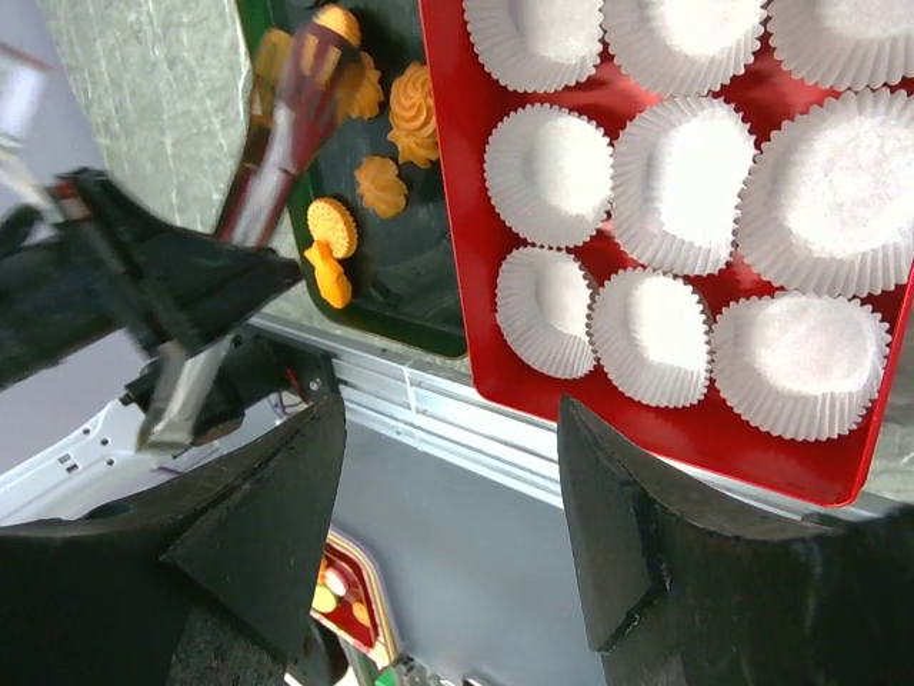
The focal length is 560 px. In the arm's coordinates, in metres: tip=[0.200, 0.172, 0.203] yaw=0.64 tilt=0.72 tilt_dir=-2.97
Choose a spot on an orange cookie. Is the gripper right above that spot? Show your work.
Orange cookie: at (382, 189)
Going straight down, the gripper lands at: (686, 222)
Offset right in the image ≈ -0.206 m
Offset up in the image ≈ -0.024 m, after correcting for the viewing angle (in raw pixels, the point is above the landing spot)
Image right, in the arm's axes = (cos(yaw), sin(yaw)) = (cos(0.64), sin(0.64)) = (0.802, 0.597)
Image up, in the arm's axes = (-sin(yaw), cos(yaw)) = (-0.597, 0.802)
Move = offset right × image right + offset up × image up = -0.206 × (0.802, 0.597) + (-0.024) × (-0.597, 0.802) = (-0.151, -0.142) m
Goal = tip + move = (0.200, 0.172) + (-0.151, -0.142) = (0.049, 0.030) m
Distance to move = √((-0.151)² + (-0.142)²) = 0.207 m
Lined up (within 0.02 m)? 0.207 ≥ 0.02, so no
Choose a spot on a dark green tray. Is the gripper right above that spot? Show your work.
Dark green tray: at (402, 272)
Going straight down, the gripper lands at: (686, 222)
Offset right in the image ≈ -0.205 m
Offset up in the image ≈ -0.091 m
Image right, in the arm's axes = (cos(yaw), sin(yaw)) = (cos(0.64), sin(0.64)) = (0.802, 0.597)
Image up, in the arm's axes = (-sin(yaw), cos(yaw)) = (-0.597, 0.802)
Move = offset right × image right + offset up × image up = -0.205 × (0.802, 0.597) + (-0.091) × (-0.597, 0.802) = (-0.110, -0.195) m
Goal = tip + move = (0.200, 0.172) + (-0.110, -0.195) = (0.090, -0.023) m
Distance to move = √((-0.110)² + (-0.195)²) = 0.224 m
Lined up (within 0.02 m)? 0.224 ≥ 0.02, so no
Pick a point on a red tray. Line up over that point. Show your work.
Red tray: at (823, 472)
Going straight down, the gripper lands at: (686, 222)
Offset right in the image ≈ 0.090 m
Offset up in the image ≈ -0.089 m
Image right, in the arm's axes = (cos(yaw), sin(yaw)) = (cos(0.64), sin(0.64)) = (0.802, 0.597)
Image up, in the arm's axes = (-sin(yaw), cos(yaw)) = (-0.597, 0.802)
Move = offset right × image right + offset up × image up = 0.090 × (0.802, 0.597) + (-0.089) × (-0.597, 0.802) = (0.125, -0.018) m
Goal = tip + move = (0.200, 0.172) + (0.125, -0.018) = (0.325, 0.154) m
Distance to move = √(0.125² + (-0.018)²) = 0.126 m
Lined up to begin with (within 0.02 m)? 0.126 ≥ 0.02, so no
